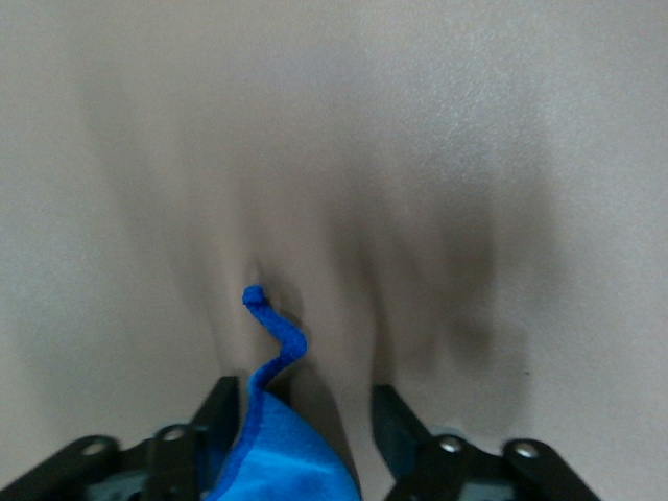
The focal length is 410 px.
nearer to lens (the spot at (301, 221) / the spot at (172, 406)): The spot at (301, 221)
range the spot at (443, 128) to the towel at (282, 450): 0.117 m
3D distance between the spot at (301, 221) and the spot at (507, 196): 0.067 m
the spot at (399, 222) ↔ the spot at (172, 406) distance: 0.119 m
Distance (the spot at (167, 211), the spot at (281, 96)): 0.060 m
